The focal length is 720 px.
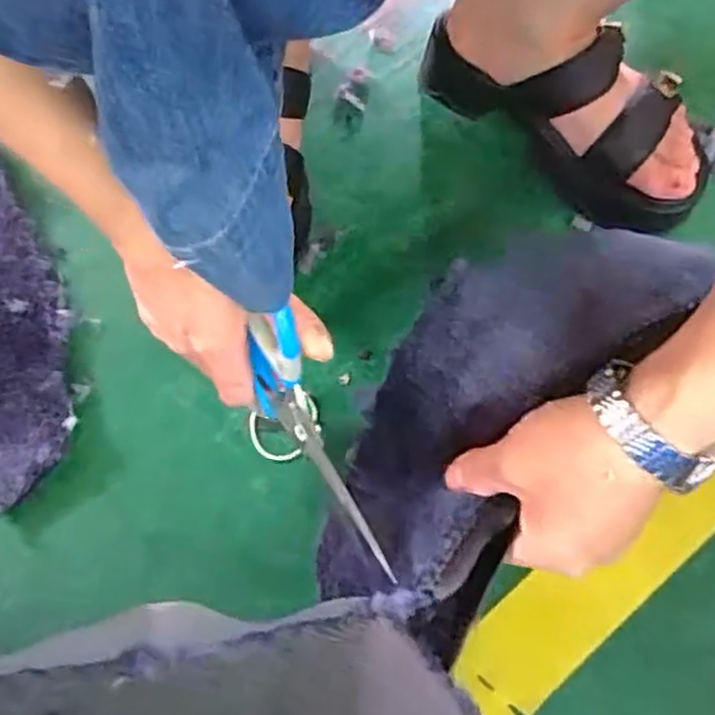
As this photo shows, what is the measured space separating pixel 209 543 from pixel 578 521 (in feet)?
0.689

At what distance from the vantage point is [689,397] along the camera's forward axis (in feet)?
0.888

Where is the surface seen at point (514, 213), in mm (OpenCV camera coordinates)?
(110, -104, 513)

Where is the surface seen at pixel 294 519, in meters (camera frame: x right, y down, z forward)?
(-0.038, 0.092, 0.431)

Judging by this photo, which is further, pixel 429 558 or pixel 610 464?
pixel 429 558

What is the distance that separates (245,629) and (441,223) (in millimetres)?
297

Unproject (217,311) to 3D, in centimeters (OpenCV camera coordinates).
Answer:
(-6.9, -2.4, 34.9)

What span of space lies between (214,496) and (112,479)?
2.50 inches

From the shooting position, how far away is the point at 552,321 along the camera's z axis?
0.363 meters

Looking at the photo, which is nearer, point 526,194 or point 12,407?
point 12,407

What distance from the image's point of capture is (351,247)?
50.8 centimetres

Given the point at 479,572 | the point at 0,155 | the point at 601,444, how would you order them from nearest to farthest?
the point at 601,444 < the point at 479,572 < the point at 0,155

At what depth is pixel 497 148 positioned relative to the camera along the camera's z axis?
53.2 centimetres

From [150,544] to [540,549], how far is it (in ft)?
0.702

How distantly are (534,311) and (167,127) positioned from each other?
8.48 inches

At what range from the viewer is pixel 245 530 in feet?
1.388

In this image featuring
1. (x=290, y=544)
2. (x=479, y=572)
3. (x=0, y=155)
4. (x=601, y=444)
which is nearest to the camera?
(x=601, y=444)

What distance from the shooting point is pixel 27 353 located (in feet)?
1.486

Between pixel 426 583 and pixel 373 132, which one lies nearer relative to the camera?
pixel 426 583

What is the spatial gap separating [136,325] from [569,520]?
310 mm

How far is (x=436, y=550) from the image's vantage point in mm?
341

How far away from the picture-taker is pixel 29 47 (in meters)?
0.204

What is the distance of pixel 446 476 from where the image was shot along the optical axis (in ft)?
1.160
